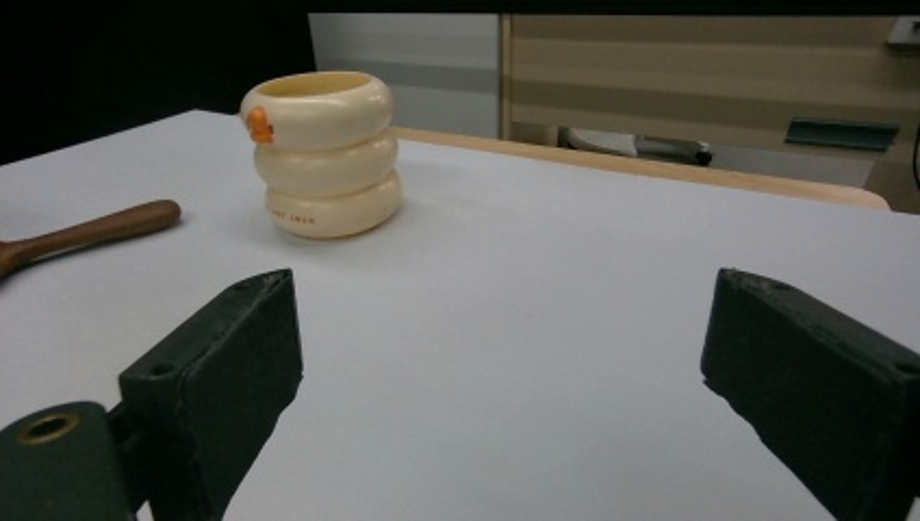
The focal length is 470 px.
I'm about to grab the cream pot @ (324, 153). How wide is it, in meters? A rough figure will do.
0.10
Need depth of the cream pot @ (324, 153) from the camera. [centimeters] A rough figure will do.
30
